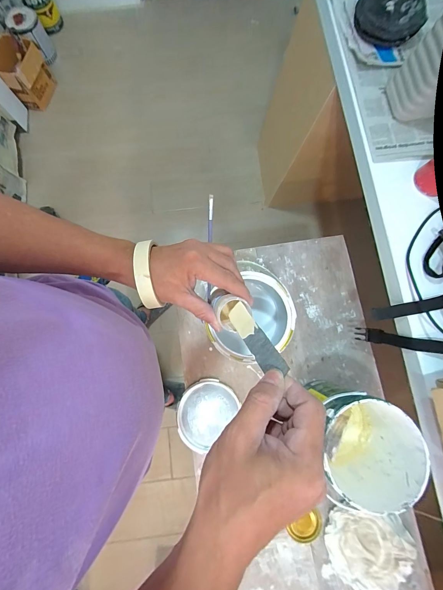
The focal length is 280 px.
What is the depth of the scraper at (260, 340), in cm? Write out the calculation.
Opposite edges: (233, 305), (284, 376)
Actual size ~ 8.9 cm
Size in pixels = sqrt((284 - 233)**2 + (376 - 305)**2) = 87 px
Depth = focal length * actual size / size in pixels = 280 * 8.9 / 87 = 28.6 cm
